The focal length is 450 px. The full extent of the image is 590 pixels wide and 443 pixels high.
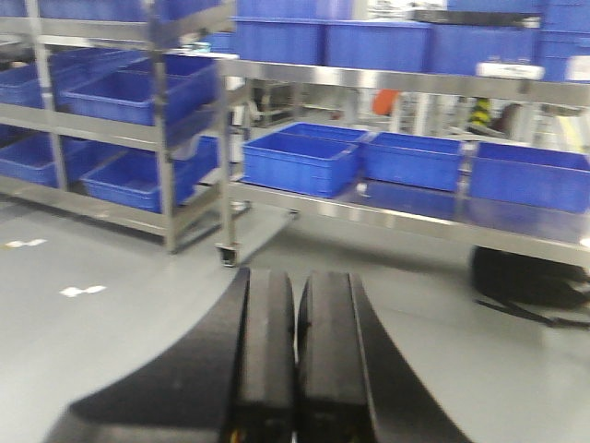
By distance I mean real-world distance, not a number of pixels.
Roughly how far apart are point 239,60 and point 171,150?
52.3cm

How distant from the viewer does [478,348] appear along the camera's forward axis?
5.022ft

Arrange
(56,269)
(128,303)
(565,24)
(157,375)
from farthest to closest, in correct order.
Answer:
(56,269) → (128,303) → (565,24) → (157,375)

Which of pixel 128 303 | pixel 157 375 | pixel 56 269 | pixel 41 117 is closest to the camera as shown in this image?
pixel 157 375

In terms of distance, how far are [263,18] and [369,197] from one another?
76.5 centimetres

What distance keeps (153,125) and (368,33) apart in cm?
94.3

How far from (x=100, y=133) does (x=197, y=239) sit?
652 millimetres

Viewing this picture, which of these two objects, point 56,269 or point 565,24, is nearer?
point 565,24

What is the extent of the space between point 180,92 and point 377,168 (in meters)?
0.918

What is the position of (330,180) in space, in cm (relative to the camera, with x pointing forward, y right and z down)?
(174.3, 17.8, -8.1)

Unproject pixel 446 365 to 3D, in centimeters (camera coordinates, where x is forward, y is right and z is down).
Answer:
(144.6, 51.3, 51.6)

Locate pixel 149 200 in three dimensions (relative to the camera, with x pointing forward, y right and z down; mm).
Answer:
(2054, -604, -3)

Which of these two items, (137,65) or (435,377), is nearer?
(435,377)

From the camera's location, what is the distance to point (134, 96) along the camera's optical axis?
7.533 ft

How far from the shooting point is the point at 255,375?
3.18 inches

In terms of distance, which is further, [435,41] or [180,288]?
[180,288]

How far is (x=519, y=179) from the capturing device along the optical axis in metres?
1.747

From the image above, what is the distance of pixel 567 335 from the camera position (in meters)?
1.608

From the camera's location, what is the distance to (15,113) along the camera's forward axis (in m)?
2.248

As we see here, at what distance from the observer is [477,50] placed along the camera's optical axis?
1472 mm

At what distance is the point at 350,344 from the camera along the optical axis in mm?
88

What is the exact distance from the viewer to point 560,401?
1317 millimetres

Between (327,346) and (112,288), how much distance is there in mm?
1877
